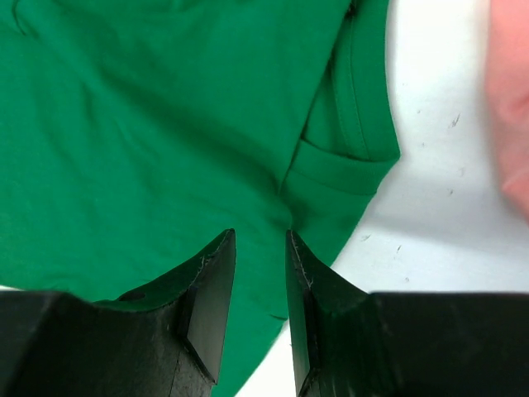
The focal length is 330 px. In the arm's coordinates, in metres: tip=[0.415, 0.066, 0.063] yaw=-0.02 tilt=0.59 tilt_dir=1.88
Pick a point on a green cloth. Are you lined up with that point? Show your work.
Green cloth: at (166, 123)
Where the gripper would land: (273, 213)
Offset right in the image ≈ -0.061 m
Offset up in the image ≈ 0.047 m
Image right, in the arm's axes = (cos(yaw), sin(yaw)) = (cos(-0.02), sin(-0.02)) = (1.000, -0.020)
Image up, in the arm's axes = (-sin(yaw), cos(yaw)) = (0.020, 1.000)
Move = offset right × image right + offset up × image up = -0.061 × (1.000, -0.020) + 0.047 × (0.020, 1.000) = (-0.060, 0.048) m
New position = tip + move = (0.415, 0.066) + (-0.060, 0.048) = (0.355, 0.114) m
Distance to move = √((-0.060)² + 0.048²) = 0.077 m
Lined up (within 0.02 m)? 0.077 ≥ 0.02, so no
